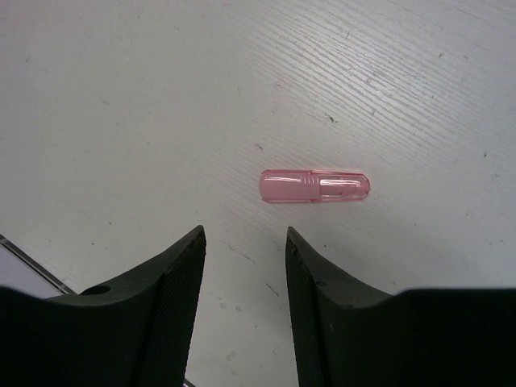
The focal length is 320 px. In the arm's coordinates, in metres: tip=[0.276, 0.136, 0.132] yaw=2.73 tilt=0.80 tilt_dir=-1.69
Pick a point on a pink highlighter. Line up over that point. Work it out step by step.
Pink highlighter: pixel (282, 185)
Going straight down, the gripper lands at: (290, 202)
Error right in the image ≈ -0.006 m
Error up in the image ≈ 0.014 m
Image right, in the arm's axes = (cos(yaw), sin(yaw)) = (cos(2.73), sin(2.73)) = (-0.916, 0.400)
Image up, in the arm's axes = (-sin(yaw), cos(yaw)) = (-0.400, -0.916)
Move = error right × image right + error up × image up = -0.006 × (-0.916, 0.400) + 0.014 × (-0.400, -0.916) = (0.000, -0.015) m
Target = tip + move = (0.276, 0.136) + (0.000, -0.015) = (0.276, 0.121) m
Distance to move = √(0.000² + (-0.015)²) = 0.015 m
Lined up before moving (within 0.02 m)? 0.015 < 0.02, so yes
